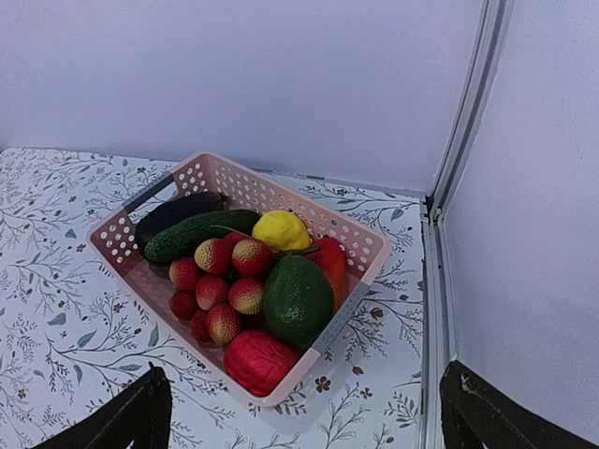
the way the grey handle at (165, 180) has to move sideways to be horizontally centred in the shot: right.
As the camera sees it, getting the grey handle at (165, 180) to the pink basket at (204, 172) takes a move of 4cm to the right, 2cm up and 5cm forward.
